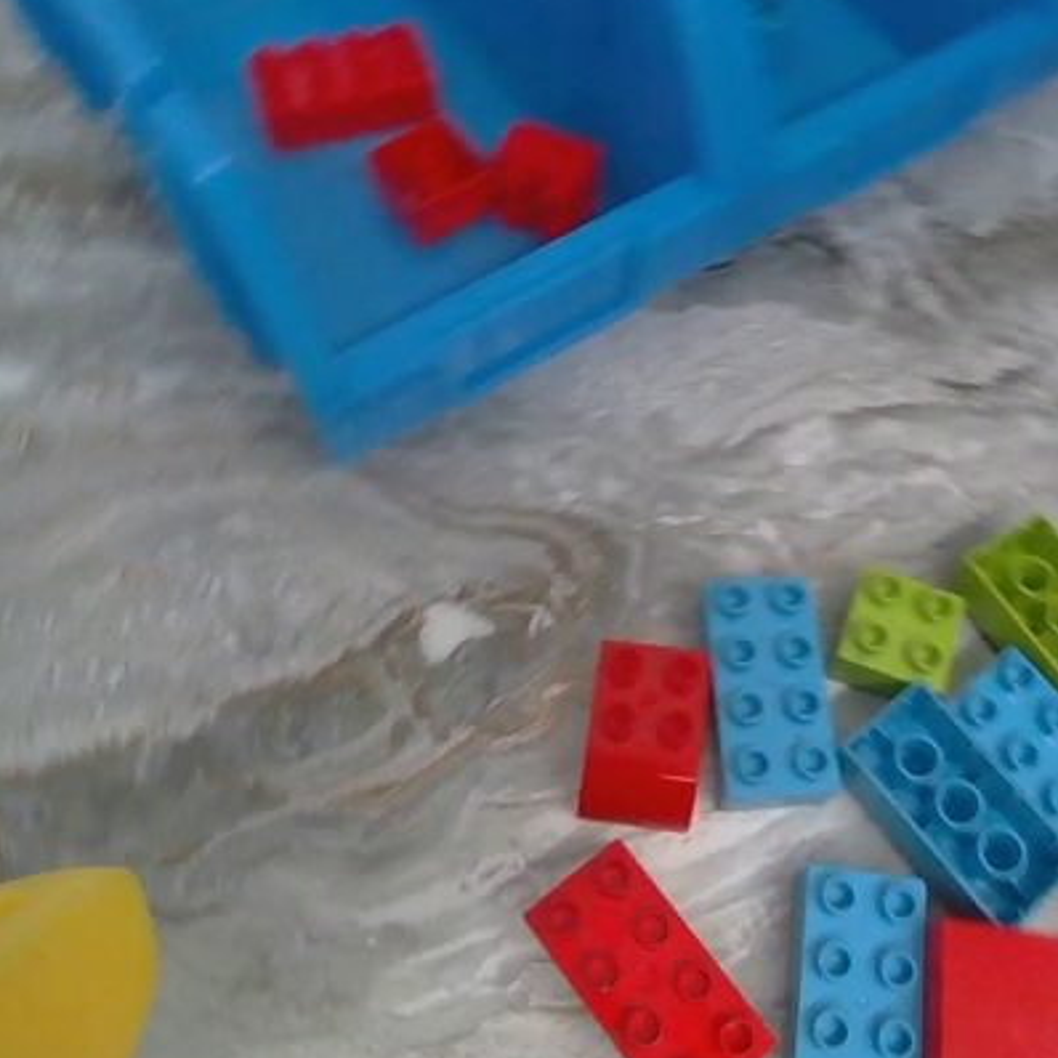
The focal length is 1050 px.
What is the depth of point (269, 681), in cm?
30.3
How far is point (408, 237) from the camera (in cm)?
37.1
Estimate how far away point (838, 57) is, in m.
0.430
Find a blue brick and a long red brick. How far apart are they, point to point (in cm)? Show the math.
Blue brick: pixel (859, 1000), depth ≈ 25.8 cm
Long red brick: pixel (647, 982), depth ≈ 25.8 cm
Offset across the image ≈ 5.3 cm
Depth offset = 25.8 - 25.8 = 0.0 cm
Total distance = √(offset across the image² + depth offset²) = √(5.3² + 0.0²) = 5.3 cm
